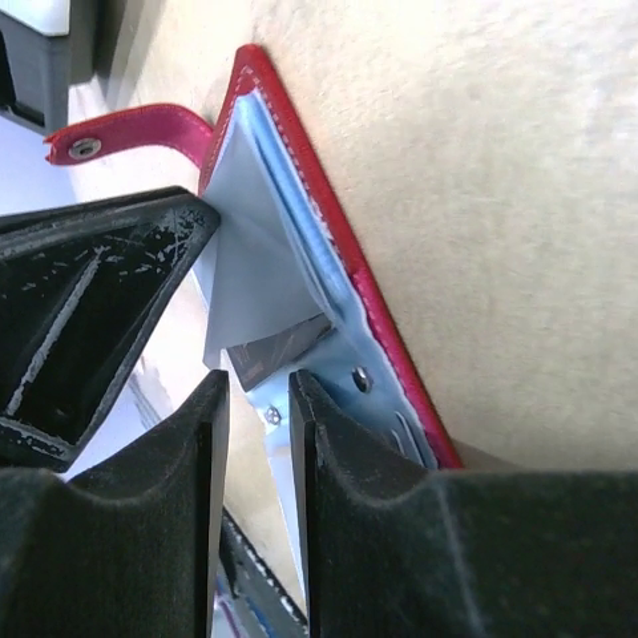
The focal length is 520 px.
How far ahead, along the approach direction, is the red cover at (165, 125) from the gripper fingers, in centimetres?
Something like 6.4 centimetres.
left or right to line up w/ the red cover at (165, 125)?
Left, I think.
